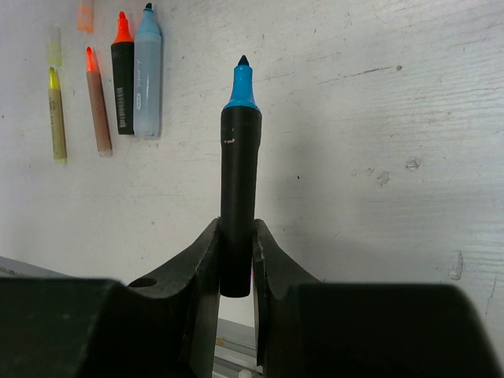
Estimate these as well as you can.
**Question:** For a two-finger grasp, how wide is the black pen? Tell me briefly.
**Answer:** Somewhere near 1.4cm.

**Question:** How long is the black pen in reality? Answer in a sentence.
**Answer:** It measures roughly 10.1cm.

